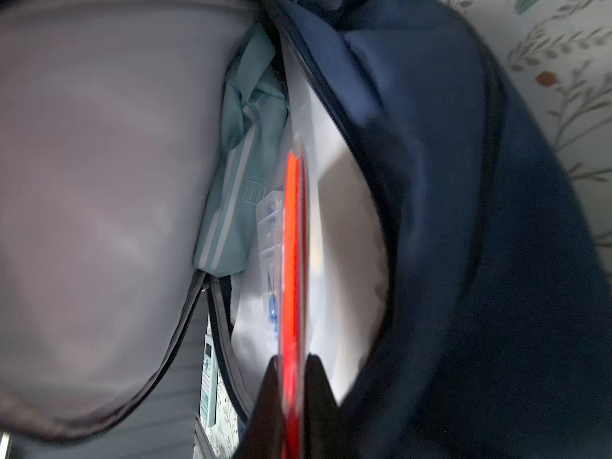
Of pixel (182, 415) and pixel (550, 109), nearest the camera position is pixel (550, 109).
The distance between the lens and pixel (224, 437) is 48 centimeters.
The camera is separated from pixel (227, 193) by 25 centimeters.
